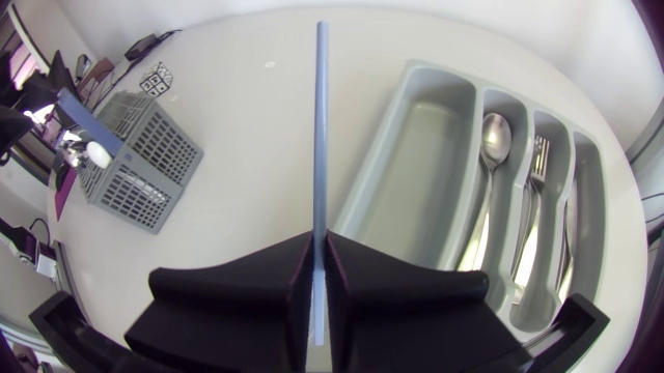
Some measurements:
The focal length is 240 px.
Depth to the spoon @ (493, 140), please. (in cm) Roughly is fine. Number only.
21
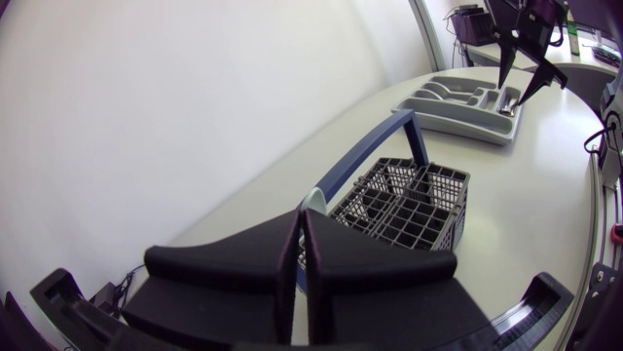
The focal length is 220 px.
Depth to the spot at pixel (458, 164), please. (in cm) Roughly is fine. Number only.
38
